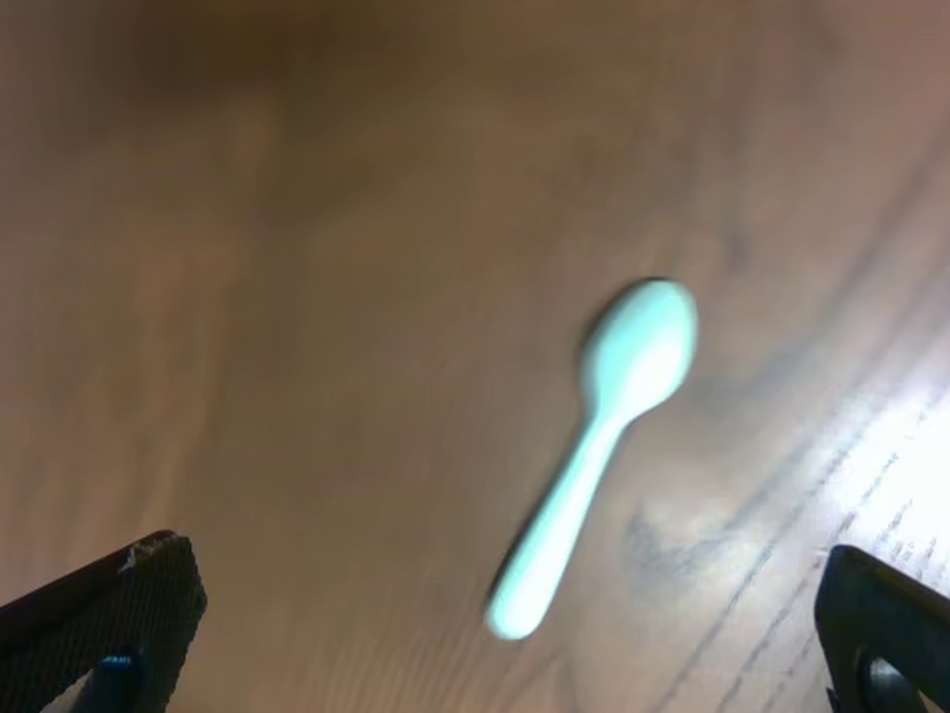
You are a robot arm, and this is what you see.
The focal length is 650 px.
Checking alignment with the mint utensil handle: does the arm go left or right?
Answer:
Right
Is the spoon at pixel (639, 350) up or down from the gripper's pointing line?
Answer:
Down
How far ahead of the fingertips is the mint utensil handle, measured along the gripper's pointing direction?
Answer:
Approximately 13.6 cm
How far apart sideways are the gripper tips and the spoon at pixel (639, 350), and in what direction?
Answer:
5.1 cm right
